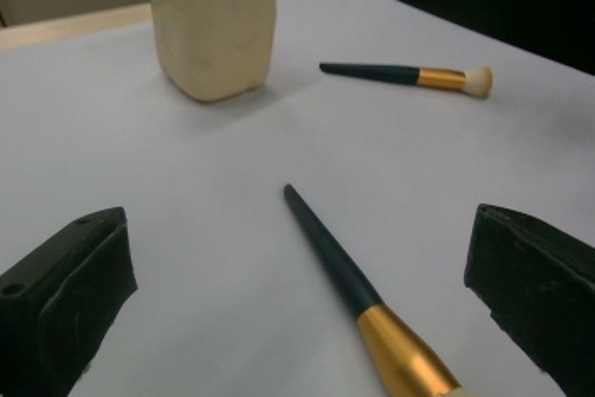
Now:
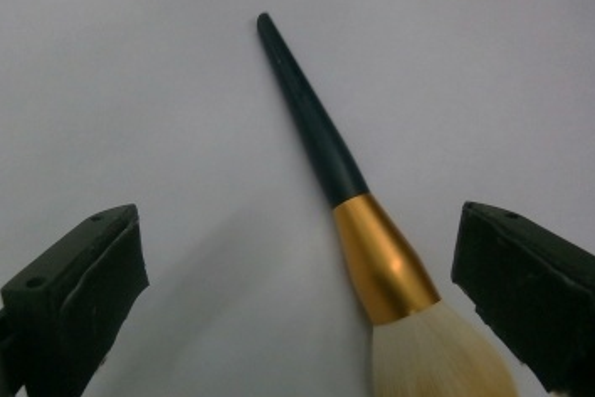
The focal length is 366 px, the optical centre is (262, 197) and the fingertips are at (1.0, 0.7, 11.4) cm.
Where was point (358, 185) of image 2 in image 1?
[375, 298]
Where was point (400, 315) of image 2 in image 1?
out of view
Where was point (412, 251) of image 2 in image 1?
[428, 348]
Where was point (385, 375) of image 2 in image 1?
out of view
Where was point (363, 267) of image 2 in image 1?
[388, 365]
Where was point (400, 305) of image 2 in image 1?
[424, 393]
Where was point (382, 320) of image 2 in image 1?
out of view
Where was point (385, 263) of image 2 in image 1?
[406, 359]
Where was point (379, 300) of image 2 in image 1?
[405, 391]
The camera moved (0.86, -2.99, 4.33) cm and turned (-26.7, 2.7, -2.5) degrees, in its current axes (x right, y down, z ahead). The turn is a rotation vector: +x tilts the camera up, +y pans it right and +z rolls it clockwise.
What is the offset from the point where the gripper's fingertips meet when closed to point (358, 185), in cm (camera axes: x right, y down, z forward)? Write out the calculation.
Same point in image 1: (375, 298)
Lens distortion: small
Without the rotation = (375, 298) rotated by (26.7, -2.7, 2.5) degrees = (353, 128)
Disparity in y = 128 − 185 = -57 px
Pixels from centre = 128 − 197 = -69 px
Depth = (focal length × move down − pixels from centre × move ahead) ÷ disparity = (366 × (-2.99) − (-69) × 4.33) ÷ (-57) = (-1094.34 − (-298.77)) ÷ (-57) = -795.57 ÷ (-57) = 14.0 cm
Right of the camera = (x − centre x) × depth ÷ focal length = (358 − 262) × 14.0 ÷ 366 = 3.7 cm
Down from the camera = (y − centre y) × depth ÷ focal length = (185 − 197) × 14.0 ÷ 366 = -0.5 cm
From the fingertips = (right, down, depth) − fingertips = (3.7, -0.5, 14.0) − (1.0, 0.7, 11.4) = (2.7, -1.2, 2.6) cm
If I closed now, would that point be between the fingertips? no
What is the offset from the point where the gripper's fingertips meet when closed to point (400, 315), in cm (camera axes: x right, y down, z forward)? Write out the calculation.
Same point in image 1: out of view, so can't triangulate
Depth ≈ 12.5 cm
Right of the camera = (x − centre x) × depth ÷ focal length = (400 − 262) × 12.5 ÷ 366 = 4.7 cm
Down from the camera = (y − centre y) × depth ÷ focal length = (315 − 197) × 12.5 ÷ 366 = 4.0 cm
From the fingertips = (right, down, depth) − fingertips = (4.7, 4.0, 12.5) − (1.0, 0.7, 11.4) = (3.7, 3.3, 1.1) cm
If I closed now, would that point be between the fingertips? no
